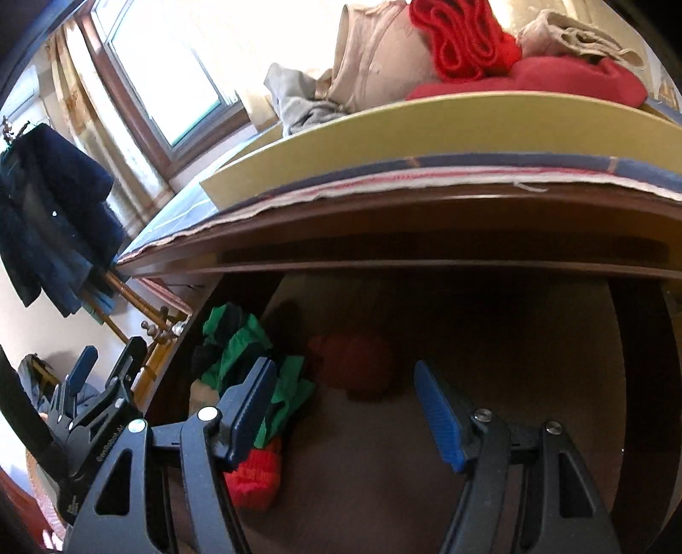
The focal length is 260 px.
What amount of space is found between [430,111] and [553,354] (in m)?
0.199

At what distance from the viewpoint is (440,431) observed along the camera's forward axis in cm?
7.8

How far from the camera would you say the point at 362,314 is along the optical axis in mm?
267

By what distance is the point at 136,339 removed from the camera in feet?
0.498

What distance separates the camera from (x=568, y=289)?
18.2 centimetres

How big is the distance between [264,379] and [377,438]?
0.128 m

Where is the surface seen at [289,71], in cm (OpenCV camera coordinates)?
(-4.2, -17.3, 14.7)

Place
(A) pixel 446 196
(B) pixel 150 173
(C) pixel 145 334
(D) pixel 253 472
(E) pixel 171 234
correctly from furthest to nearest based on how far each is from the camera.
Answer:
(C) pixel 145 334, (B) pixel 150 173, (E) pixel 171 234, (D) pixel 253 472, (A) pixel 446 196

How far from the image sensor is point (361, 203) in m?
0.112

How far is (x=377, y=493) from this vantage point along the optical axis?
0.491 ft

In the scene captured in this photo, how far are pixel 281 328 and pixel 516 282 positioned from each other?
0.848ft

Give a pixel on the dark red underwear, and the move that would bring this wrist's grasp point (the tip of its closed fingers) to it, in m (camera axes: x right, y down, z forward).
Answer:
(354, 362), offset (0.007, 0.019, 0.073)

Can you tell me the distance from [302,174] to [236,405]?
4.37 inches

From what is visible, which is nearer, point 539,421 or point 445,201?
point 445,201

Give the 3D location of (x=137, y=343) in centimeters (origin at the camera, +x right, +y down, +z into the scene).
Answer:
(-15.7, 3.9, 15.2)

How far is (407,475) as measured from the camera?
15.2 centimetres

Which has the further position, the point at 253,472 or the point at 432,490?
the point at 253,472

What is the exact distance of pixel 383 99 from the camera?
0.472 feet
